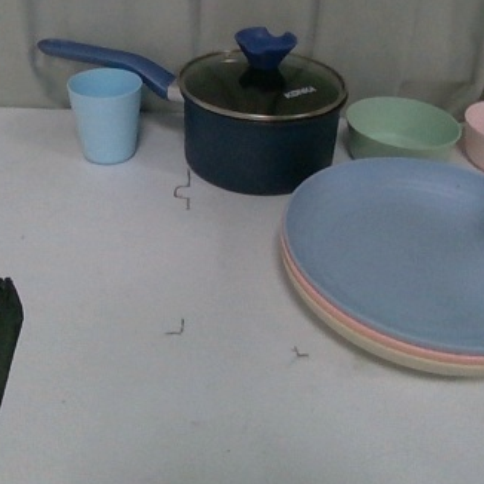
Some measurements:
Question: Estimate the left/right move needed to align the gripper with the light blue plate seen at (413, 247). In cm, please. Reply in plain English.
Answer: With respect to the gripper tips, the lateral displacement of the light blue plate seen at (413, 247) is 17.9 centimeters right.

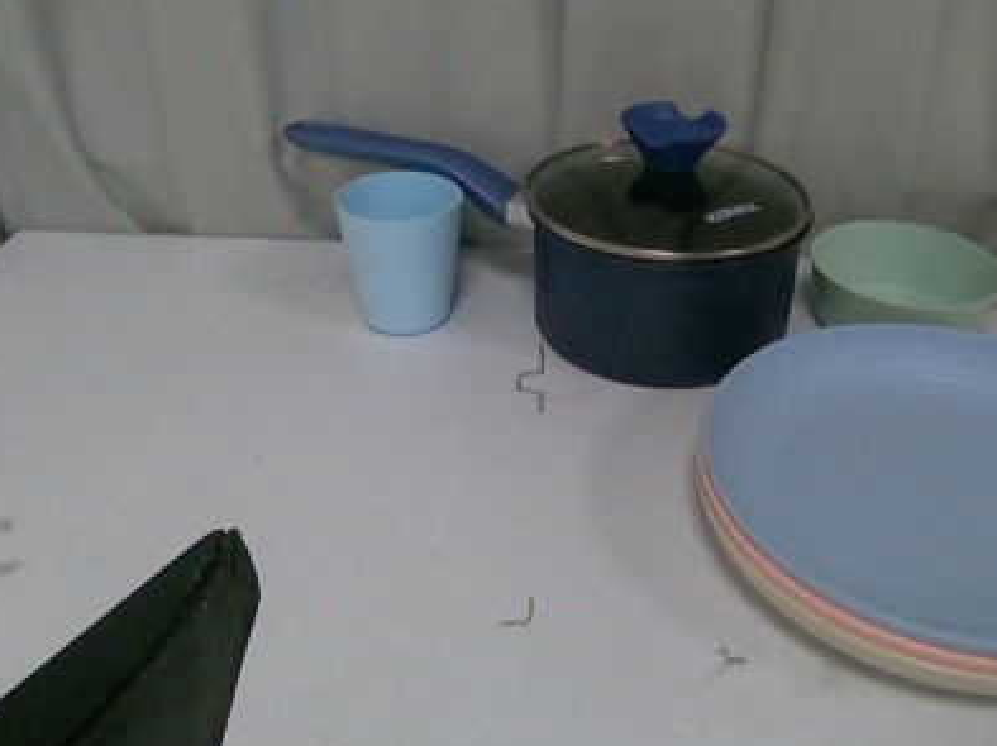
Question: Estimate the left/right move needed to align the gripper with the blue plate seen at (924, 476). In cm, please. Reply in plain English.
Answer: With respect to the gripper tips, the lateral displacement of the blue plate seen at (924, 476) is 17.9 centimeters right.

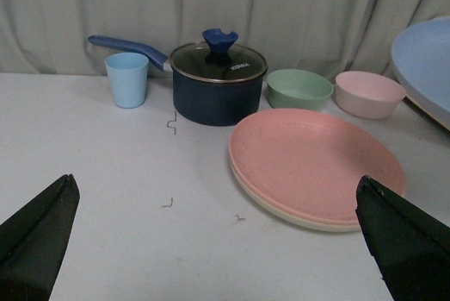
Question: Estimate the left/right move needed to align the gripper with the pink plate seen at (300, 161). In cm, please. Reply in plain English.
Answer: With respect to the gripper tips, the lateral displacement of the pink plate seen at (300, 161) is 16.8 centimeters right.

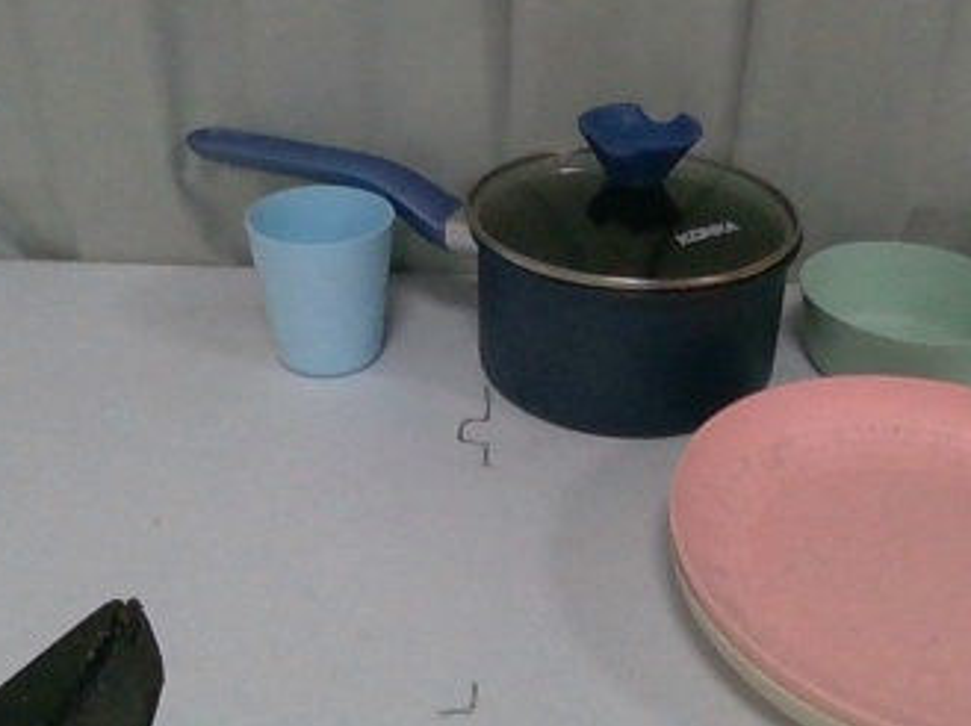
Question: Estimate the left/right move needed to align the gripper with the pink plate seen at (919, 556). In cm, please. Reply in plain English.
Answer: With respect to the gripper tips, the lateral displacement of the pink plate seen at (919, 556) is 16.8 centimeters right.

